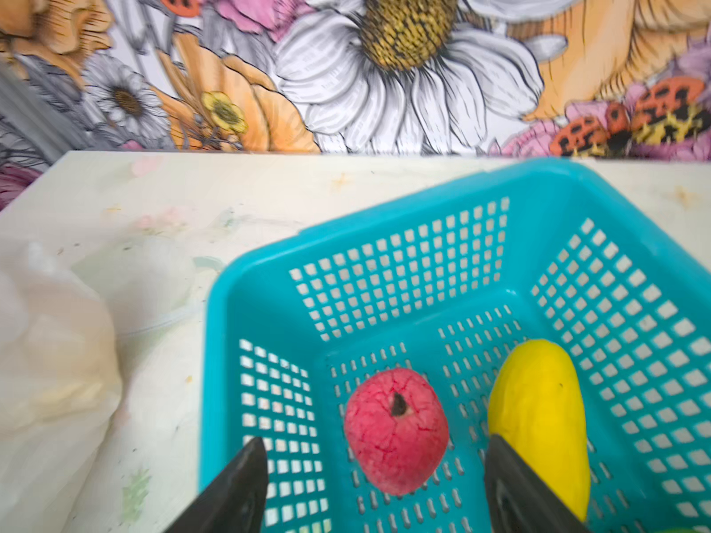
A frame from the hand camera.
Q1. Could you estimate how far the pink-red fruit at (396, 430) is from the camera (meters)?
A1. 0.167m.

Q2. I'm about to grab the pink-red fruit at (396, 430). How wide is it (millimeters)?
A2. 57mm.

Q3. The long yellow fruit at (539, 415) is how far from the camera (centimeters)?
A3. 17.1cm.

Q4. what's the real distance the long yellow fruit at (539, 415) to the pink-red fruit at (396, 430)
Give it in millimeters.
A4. 83mm.

